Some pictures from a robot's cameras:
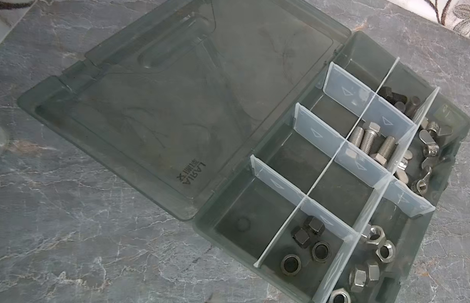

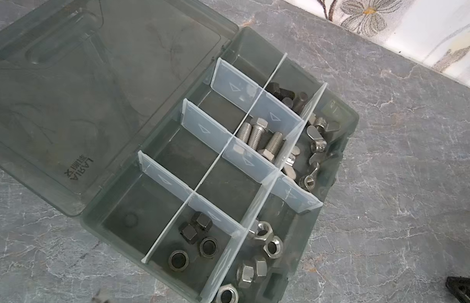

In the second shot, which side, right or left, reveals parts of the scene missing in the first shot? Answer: right
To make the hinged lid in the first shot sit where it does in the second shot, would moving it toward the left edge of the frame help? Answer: yes
